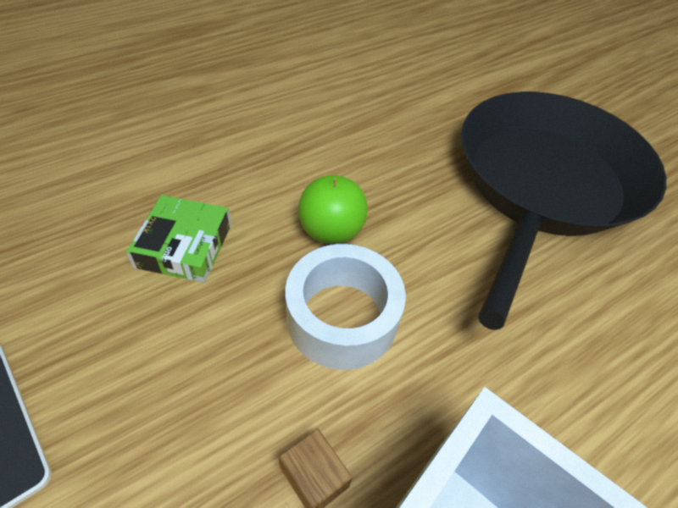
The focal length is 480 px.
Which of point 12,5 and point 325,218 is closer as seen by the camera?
point 325,218

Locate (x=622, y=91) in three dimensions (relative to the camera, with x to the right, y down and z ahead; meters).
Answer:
(0.437, -0.250, 0.744)

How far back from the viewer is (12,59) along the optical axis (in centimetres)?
69.5

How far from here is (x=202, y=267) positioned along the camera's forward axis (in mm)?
464

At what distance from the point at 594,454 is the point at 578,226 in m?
0.226

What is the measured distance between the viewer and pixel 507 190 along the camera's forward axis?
587 millimetres

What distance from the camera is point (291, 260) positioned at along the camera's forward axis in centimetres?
50.6

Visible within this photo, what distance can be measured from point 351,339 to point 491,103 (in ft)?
1.321

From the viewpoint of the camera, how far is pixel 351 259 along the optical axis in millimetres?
455

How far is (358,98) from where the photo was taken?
0.690 metres

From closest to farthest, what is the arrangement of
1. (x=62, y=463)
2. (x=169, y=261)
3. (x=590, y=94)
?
(x=62, y=463) < (x=169, y=261) < (x=590, y=94)

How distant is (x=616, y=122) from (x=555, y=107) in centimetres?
7.7

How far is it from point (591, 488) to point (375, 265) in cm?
24.1

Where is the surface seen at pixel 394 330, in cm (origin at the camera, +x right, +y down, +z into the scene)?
(4.9, 6.7, 42.4)

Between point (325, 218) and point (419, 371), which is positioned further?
point (325, 218)

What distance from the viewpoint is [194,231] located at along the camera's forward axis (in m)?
0.486

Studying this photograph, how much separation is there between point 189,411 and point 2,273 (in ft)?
0.808

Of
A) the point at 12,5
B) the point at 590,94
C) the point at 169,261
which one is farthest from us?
the point at 12,5

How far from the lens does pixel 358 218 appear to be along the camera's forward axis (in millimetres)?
485

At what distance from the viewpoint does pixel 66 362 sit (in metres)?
0.423

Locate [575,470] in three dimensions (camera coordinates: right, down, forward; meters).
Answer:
(0.136, 0.125, 0.278)

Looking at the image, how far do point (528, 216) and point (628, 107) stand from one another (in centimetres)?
36.5

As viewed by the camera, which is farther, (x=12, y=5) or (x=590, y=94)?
(x=12, y=5)
